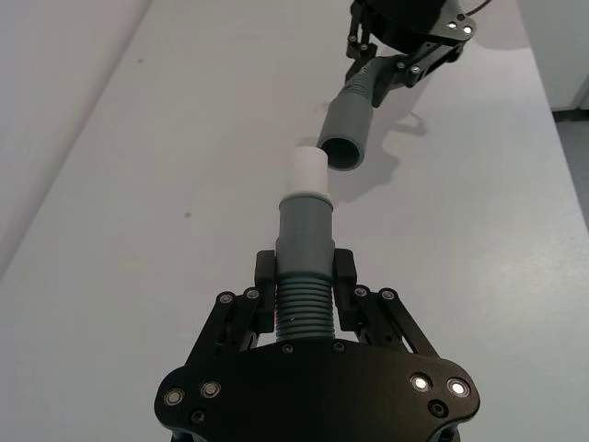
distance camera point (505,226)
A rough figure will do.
273 millimeters
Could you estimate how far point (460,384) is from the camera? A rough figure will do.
101 millimeters
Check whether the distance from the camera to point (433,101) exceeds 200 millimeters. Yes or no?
yes
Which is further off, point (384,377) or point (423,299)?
point (423,299)
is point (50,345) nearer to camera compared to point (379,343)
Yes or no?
no
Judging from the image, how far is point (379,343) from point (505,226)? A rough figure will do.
200 millimeters
